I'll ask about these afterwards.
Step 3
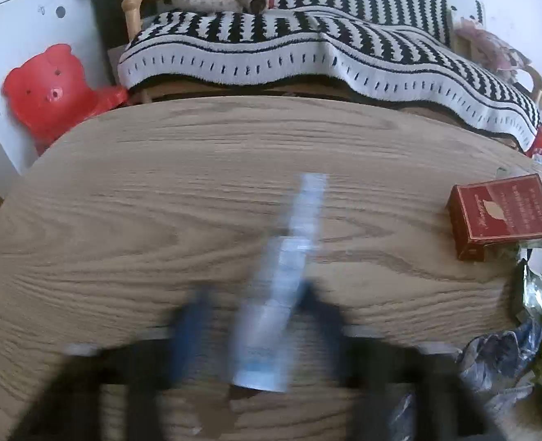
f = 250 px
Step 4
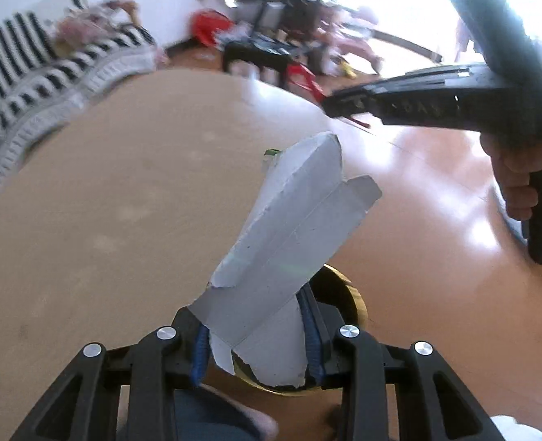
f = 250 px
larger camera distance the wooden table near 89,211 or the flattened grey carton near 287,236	wooden table
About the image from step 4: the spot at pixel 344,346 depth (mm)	73
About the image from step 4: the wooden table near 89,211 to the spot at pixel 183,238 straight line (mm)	147
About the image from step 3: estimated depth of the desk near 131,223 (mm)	153
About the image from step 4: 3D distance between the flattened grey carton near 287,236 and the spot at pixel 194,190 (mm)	217
